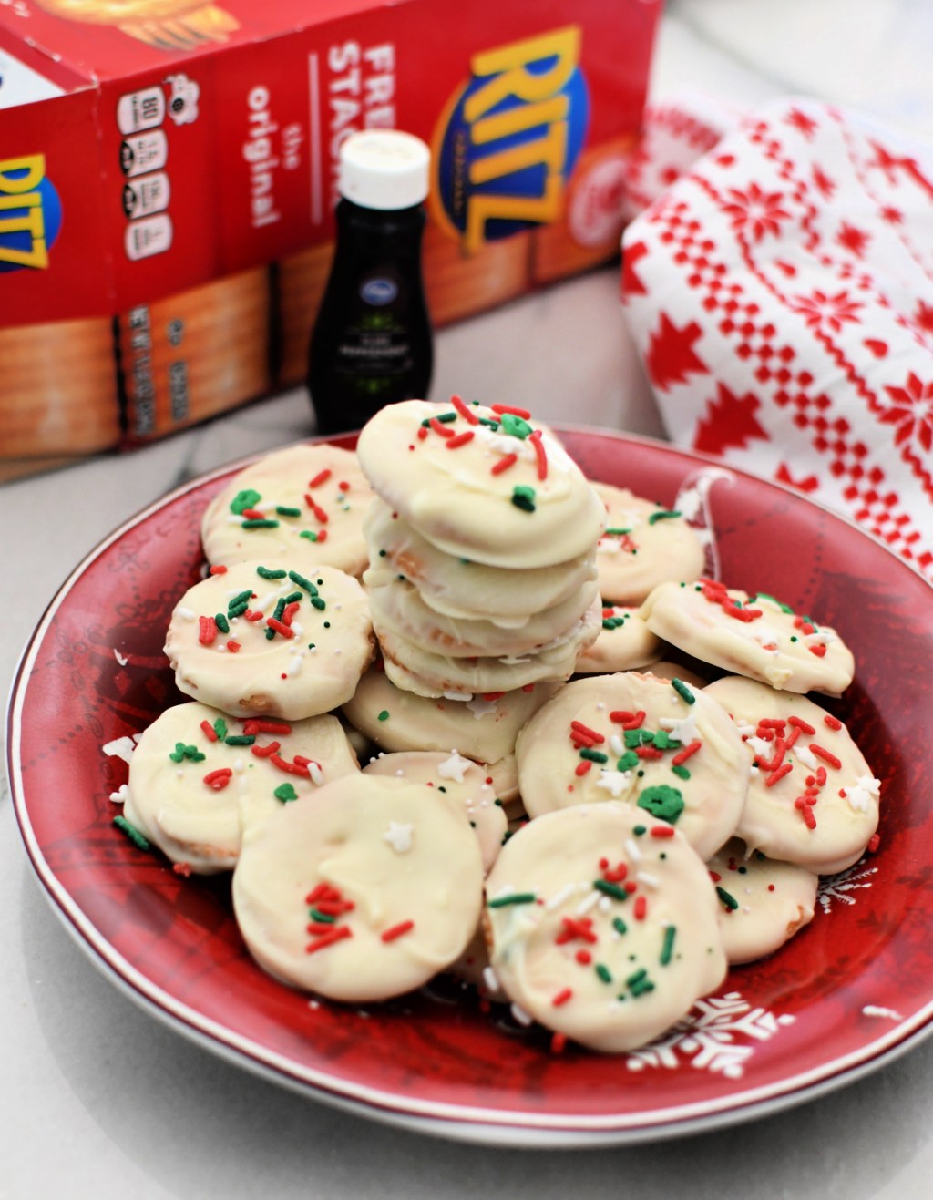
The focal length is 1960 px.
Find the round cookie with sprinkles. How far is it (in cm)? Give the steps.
Location: (481, 481)
Endpoints: (363, 431), (599, 534)
Size in pixels = sqrt((599 - 363)^2 + (534 - 431)^2) = 257 px
True size: about 5.4 cm
Distance from the camera = focal length * true size / size in pixels = 1960 * 5.4 / 257 = 41.2 cm
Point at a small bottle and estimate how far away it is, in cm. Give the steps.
Location: (373, 286)
Endpoints: (359, 427), (390, 129)
Size in pixels = sqrt((390 - 359)^2 + (427 - 129)^2) = 300 px
True size: about 8.6 cm
Distance from the camera = focal length * true size / size in pixels = 1960 * 8.6 / 300 = 56.2 cm
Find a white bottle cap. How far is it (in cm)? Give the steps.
Location: (384, 169)
Endpoints: (340, 167), (427, 173)
Size in pixels = sqrt((427 - 340)^2 + (173 - 167)^2) = 87 px
True size: about 2.4 cm
Distance from the camera = focal length * true size / size in pixels = 1960 * 2.4 / 87 = 54.1 cm
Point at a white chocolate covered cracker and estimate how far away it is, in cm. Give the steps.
Location: (360, 889)
Endpoints: (238, 923), (477, 854)
Size in pixels = sqrt((477 - 238)^2 + (923 - 854)^2) = 249 px
True size: about 5.2 cm
Distance from the camera = focal length * true size / size in pixels = 1960 * 5.2 / 249 = 40.9 cm
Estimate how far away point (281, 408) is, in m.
0.628
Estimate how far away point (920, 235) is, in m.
0.606
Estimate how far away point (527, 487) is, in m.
0.408
